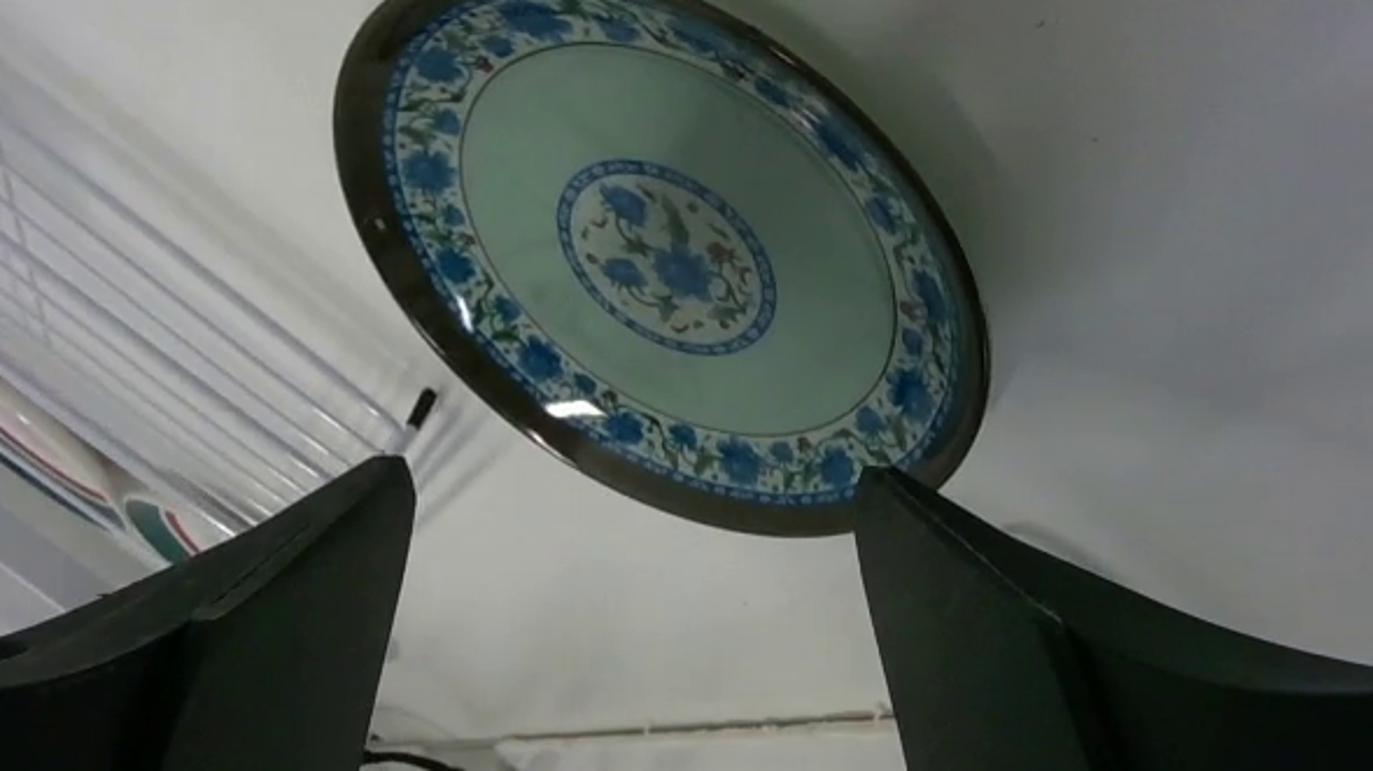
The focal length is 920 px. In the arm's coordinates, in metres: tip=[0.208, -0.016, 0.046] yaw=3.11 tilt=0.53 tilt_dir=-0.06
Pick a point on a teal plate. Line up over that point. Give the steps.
Teal plate: pixel (663, 245)
Spot straight below the gripper: (780, 261)
Error right in the image ~ -0.026 m
Error up in the image ~ -0.008 m
Image right, in the arm's axes = (cos(yaw), sin(yaw)) = (cos(3.11), sin(3.11)) = (-1.000, 0.032)
Image up, in the arm's axes = (-sin(yaw), cos(yaw)) = (-0.032, -1.000)
Move = error right * image right + error up * image up = -0.026 * (-1.000, 0.032) + (-0.008) * (-0.032, -1.000) = (0.026, 0.007) m
Target = tip + move = (0.208, -0.016) + (0.026, 0.007) = (0.234, -0.009) m
Length of the move = sqrt(0.026**2 + 0.007**2) = 0.027 m
Lined up to begin with (within 0.02 m)? 0.027 >= 0.02, so no
